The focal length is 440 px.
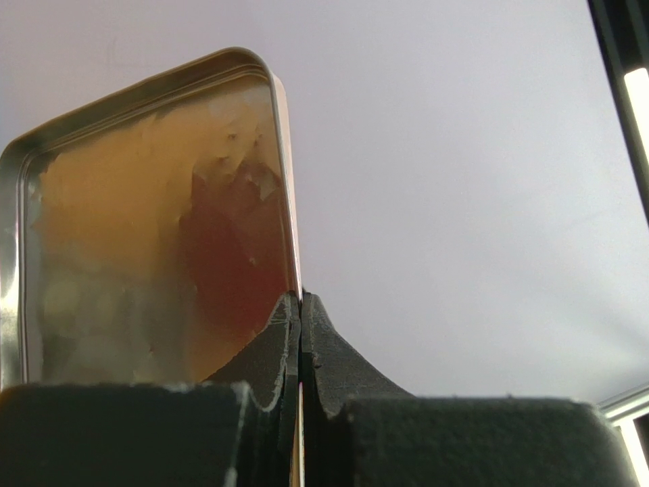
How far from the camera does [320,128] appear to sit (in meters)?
0.684

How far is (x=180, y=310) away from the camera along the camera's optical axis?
183 mm

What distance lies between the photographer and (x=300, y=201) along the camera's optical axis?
2.265 feet

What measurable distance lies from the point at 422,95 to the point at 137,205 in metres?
0.599

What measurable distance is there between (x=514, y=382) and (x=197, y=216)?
2.464ft

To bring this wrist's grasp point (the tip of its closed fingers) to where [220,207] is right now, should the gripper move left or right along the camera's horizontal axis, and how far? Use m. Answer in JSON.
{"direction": "left", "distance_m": 0.034}

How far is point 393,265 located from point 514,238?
0.214 m

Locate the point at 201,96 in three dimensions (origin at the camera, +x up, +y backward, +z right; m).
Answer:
(0.064, -0.189, -0.054)

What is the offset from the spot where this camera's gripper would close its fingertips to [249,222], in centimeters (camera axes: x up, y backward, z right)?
(2.9, -2.3, -2.1)

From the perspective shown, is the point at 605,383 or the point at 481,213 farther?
the point at 605,383

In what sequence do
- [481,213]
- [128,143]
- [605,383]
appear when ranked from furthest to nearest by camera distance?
1. [605,383]
2. [481,213]
3. [128,143]

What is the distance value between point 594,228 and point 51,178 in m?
0.821

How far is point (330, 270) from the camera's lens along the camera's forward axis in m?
0.708

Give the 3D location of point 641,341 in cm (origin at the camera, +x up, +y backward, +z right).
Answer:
(-17.7, -81.1, 56.9)

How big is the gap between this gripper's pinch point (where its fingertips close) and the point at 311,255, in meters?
0.553

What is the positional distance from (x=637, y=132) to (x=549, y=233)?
6.158 ft

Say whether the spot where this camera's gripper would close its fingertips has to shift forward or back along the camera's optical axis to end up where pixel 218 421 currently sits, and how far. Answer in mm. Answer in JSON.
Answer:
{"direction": "back", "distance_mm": 117}

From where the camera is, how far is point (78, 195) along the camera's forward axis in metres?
0.220

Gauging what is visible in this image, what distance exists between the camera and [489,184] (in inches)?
29.02

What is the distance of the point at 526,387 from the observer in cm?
78.2

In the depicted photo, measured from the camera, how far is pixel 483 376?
2.517 ft

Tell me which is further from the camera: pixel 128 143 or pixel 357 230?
pixel 357 230

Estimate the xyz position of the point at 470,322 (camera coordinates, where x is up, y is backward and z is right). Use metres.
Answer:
(-0.135, -0.755, 0.247)

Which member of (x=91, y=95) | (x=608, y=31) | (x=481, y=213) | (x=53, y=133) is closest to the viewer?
(x=53, y=133)

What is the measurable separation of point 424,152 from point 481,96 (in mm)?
130

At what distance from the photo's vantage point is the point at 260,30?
0.659 meters

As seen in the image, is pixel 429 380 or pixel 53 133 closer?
pixel 53 133
